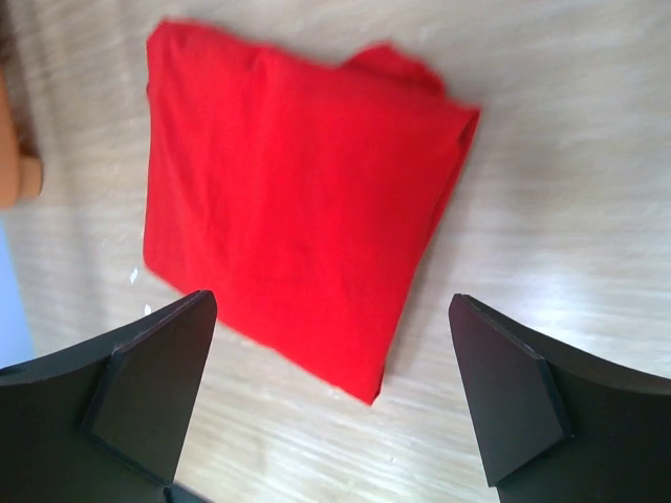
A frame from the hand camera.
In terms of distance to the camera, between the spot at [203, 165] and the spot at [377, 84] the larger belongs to the spot at [203, 165].
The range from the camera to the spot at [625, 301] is 20.5 centimetres.
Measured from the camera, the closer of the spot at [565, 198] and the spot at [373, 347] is the spot at [565, 198].
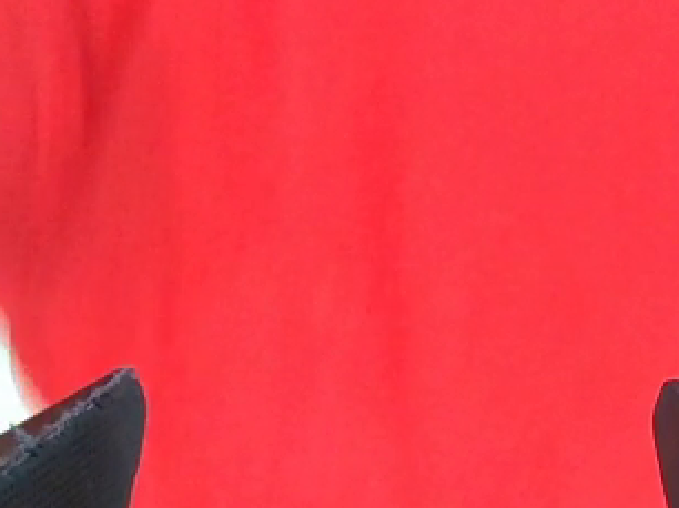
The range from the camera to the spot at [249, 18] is 33.7 centimetres.
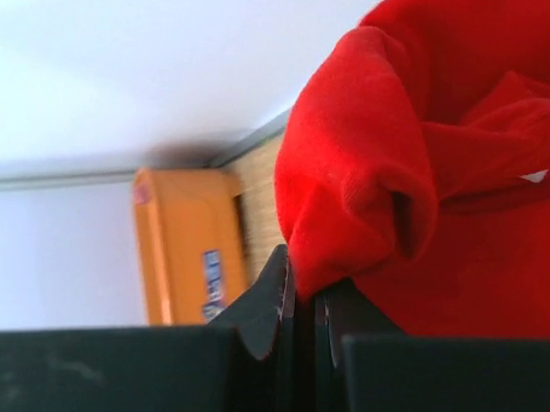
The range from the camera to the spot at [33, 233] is 95.8 centimetres.
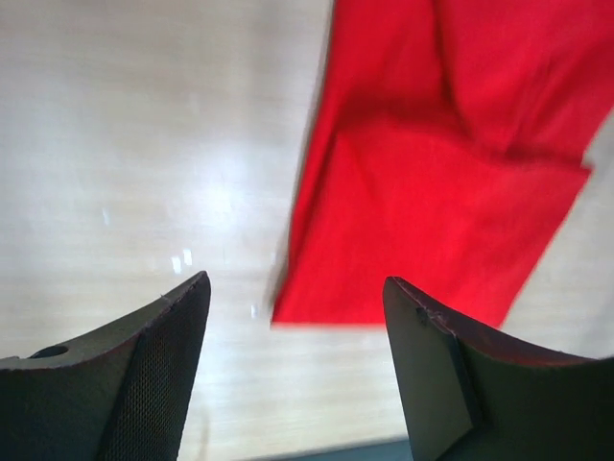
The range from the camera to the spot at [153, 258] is 27.6 centimetres.
